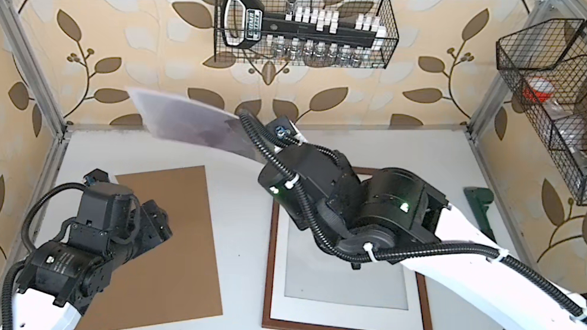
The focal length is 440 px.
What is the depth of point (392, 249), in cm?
39.5
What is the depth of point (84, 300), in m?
0.497
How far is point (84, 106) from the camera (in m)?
1.212
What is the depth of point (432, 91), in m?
1.170
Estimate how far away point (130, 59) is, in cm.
108.9
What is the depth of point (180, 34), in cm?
103.4
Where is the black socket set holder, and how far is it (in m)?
(246, 20), 0.862 m
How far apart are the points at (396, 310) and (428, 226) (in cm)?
55.6
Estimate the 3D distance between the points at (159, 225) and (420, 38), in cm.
77.3
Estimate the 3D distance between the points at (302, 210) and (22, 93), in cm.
94.0
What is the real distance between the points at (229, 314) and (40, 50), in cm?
77.9
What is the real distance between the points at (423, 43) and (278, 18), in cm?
41.9
